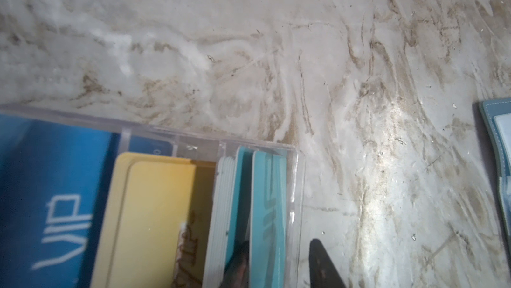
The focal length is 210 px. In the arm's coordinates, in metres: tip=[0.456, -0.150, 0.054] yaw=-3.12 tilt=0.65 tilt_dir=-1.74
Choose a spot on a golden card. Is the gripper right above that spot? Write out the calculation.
Golden card: pixel (151, 229)
Spot straight below the gripper: (278, 257)
Offset right in the picture ≈ -0.047 m
Offset up in the picture ≈ 0.016 m
Picture right, in the arm's axes = (cos(yaw), sin(yaw)) = (cos(-3.12), sin(-3.12)) = (-1.000, -0.022)
Picture up, in the arm's axes = (-sin(yaw), cos(yaw)) = (0.022, -1.000)
Move = offset right × picture right + offset up × picture up = -0.047 × (-1.000, -0.022) + 0.016 × (0.022, -1.000) = (0.047, -0.015) m
New position = tip + move = (0.456, -0.150) + (0.047, -0.015) = (0.503, -0.165) m
Length of the move = √(0.047² + (-0.015)²) = 0.049 m
Lined up (within 0.02 m)? 0.049 ≥ 0.02, so no
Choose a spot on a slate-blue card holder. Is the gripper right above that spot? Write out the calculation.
Slate-blue card holder: pixel (488, 116)
Spot straight below the gripper: (278, 257)
Offset right in the picture ≈ 0.177 m
Offset up in the picture ≈ 0.074 m
Picture right, in the arm's axes = (cos(yaw), sin(yaw)) = (cos(-3.12), sin(-3.12)) = (-1.000, -0.022)
Picture up, in the arm's axes = (-sin(yaw), cos(yaw)) = (0.022, -1.000)
Move = offset right × picture right + offset up × picture up = 0.177 × (-1.000, -0.022) + 0.074 × (0.022, -1.000) = (-0.175, -0.078) m
New position = tip + move = (0.456, -0.150) + (-0.175, -0.078) = (0.281, -0.228) m
Length of the move = √((-0.175)² + (-0.078)²) = 0.192 m
Lined up (within 0.02 m)? 0.192 ≥ 0.02, so no
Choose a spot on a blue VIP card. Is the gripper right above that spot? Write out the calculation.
Blue VIP card: pixel (29, 196)
Spot straight below the gripper: (278, 257)
Offset right in the picture ≈ -0.078 m
Offset up in the picture ≈ 0.029 m
Picture right, in the arm's axes = (cos(yaw), sin(yaw)) = (cos(-3.12), sin(-3.12)) = (-1.000, -0.022)
Picture up, in the arm's axes = (-sin(yaw), cos(yaw)) = (0.022, -1.000)
Move = offset right × picture right + offset up × picture up = -0.078 × (-1.000, -0.022) + 0.029 × (0.022, -1.000) = (0.079, -0.027) m
New position = tip + move = (0.456, -0.150) + (0.079, -0.027) = (0.535, -0.177) m
Length of the move = √(0.079² + (-0.027)²) = 0.083 m
Lined up (within 0.02 m)? 0.083 ≥ 0.02, so no
